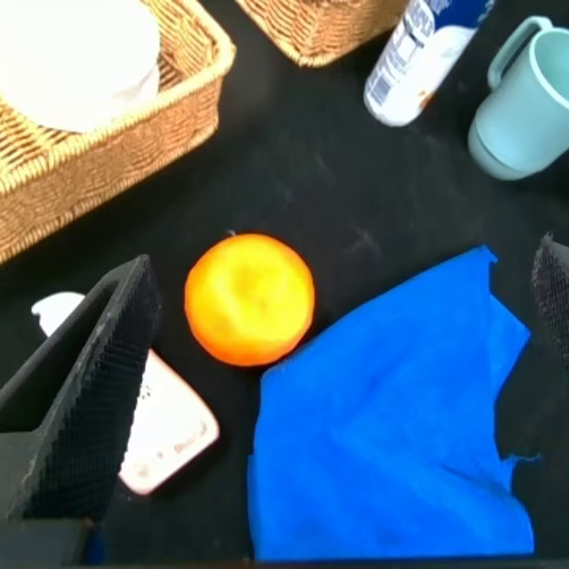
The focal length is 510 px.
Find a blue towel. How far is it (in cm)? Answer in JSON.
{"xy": [381, 474], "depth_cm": 27.4}
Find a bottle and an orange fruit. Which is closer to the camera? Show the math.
Bottle: pixel (437, 26), depth ≈ 33.4 cm
Orange fruit: pixel (247, 302), depth ≈ 27.1 cm
Depths: 27.1 < 33.4
Closer to the camera: orange fruit
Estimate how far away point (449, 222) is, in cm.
39.6
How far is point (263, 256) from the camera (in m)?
0.281
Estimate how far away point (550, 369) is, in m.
0.368
